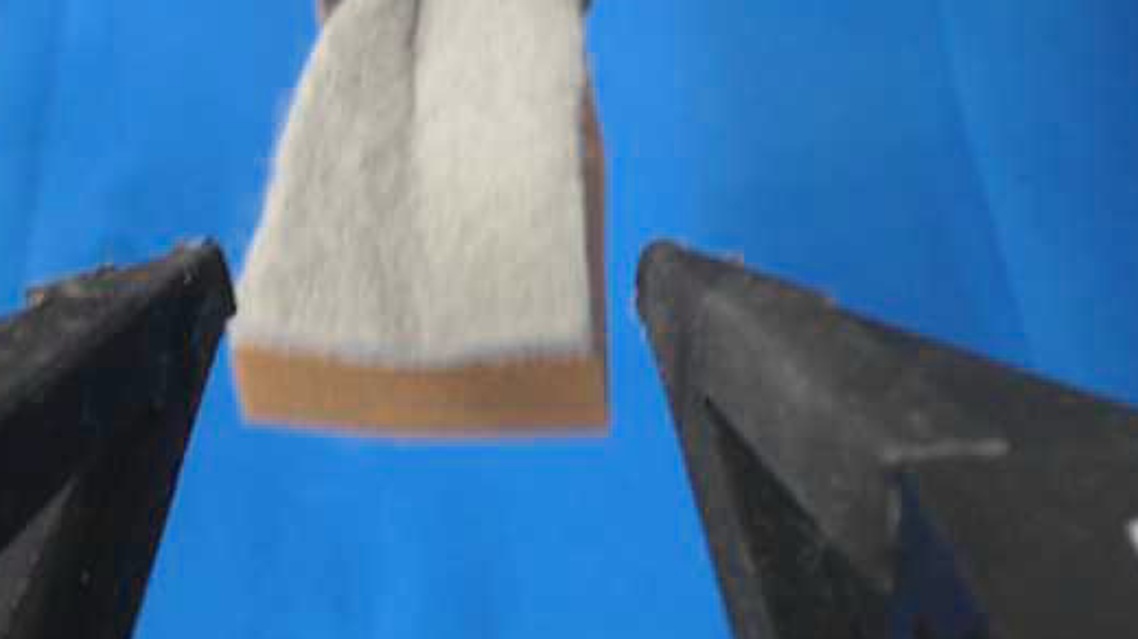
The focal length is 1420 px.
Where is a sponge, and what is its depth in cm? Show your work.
Position in the image: (432, 217)
Edges: (276, 147), (587, 137)
Span in the image = √((587 - 276)² + (147 - 137)²) = 311 px
True span ≈ 5.0 cm
Depth = focal length · true span / span in the image = 1420 · 5.0 / 311 = 22.8 cm
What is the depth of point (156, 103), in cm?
42.9
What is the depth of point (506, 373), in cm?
21.7
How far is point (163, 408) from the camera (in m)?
0.142
